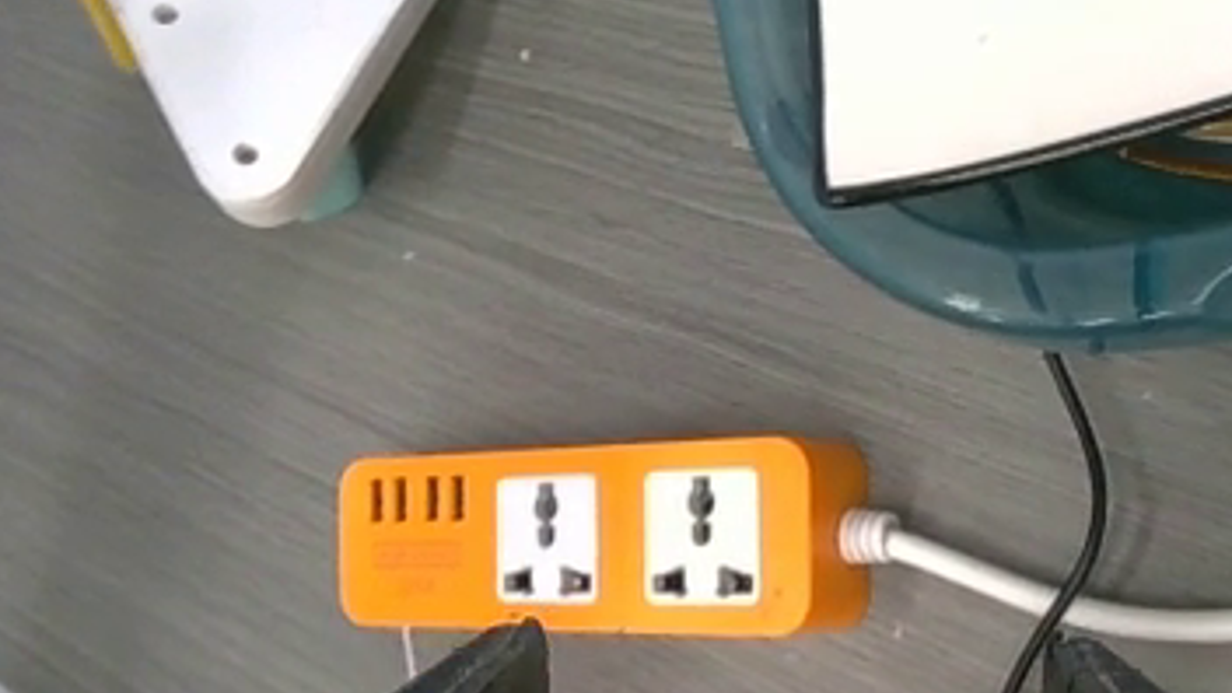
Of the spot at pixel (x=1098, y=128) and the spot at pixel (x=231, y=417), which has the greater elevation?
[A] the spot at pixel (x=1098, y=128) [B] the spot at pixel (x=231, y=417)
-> A
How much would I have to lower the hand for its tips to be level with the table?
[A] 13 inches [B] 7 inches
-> B
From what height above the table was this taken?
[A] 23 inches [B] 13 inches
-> B
